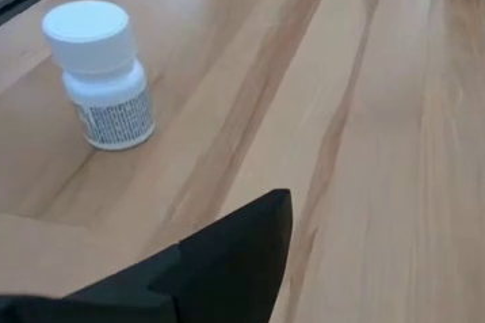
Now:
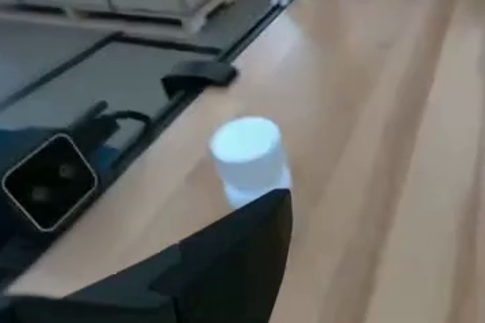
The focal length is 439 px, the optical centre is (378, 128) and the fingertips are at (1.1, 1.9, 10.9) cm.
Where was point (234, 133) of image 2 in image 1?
[73, 10]
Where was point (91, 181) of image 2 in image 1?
out of view
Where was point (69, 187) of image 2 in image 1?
out of view
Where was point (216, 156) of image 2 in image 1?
[47, 34]
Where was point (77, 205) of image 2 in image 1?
out of view
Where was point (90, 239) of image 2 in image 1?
out of view
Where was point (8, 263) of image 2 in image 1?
out of view
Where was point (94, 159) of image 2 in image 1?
out of view
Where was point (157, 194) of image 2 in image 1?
out of view
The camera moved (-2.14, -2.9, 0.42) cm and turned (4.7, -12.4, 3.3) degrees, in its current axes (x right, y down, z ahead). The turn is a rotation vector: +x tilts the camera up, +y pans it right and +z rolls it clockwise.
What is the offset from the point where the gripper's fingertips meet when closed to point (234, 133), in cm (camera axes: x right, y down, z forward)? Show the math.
Same point in image 1: (73, 10)
Lens distortion: small
With the camera's turn undone = (73, 10) rotated by (-4.7, 12.4, -3.3) degrees = (196, 72)
Shift in y = 72 - 133 = -61 px
Pixels from centre = 72 - 128 = -56 px
Depth = (focal length × move down - pixels from centre × move ahead) / shift = (439 × (-2.9) - (-56) × 0.42) / (-61) = (-1273.1 - (-23.52)) / (-61) = -1249.58 / (-61) = 20.5 cm
Right of the camera = (x - centre x) × depth / focal length = (234 - 378) × 20.5 / 439 = -6.7 cm
Down from the camera = (y - centre y) × depth / focal length = (133 - 128) × 20.5 / 439 = 0.2 cm
Offset = (right, down, depth) - fingertips = (-6.7, 0.2, 20.5) - (1.1, 1.9, 10.9) = (-7.8, -1.7, 9.6) cm
Is that point where the fingertips would close? no
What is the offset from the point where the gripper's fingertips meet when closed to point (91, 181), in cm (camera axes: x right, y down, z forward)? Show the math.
Same point in image 1: out of view, so can't triangulate
Estimated depth ≈ 26.2 cm
Right of the camera ≈ -17.3 cm
Down from the camera ≈ 3.2 cm
Offset = (right, down, depth) - fingertips = (-17.3, 3.2, 26.2) - (1.1, 1.9, 10.9) = (-18.4, 1.3, 15.3) cm
Is that point where the fingertips would close? no
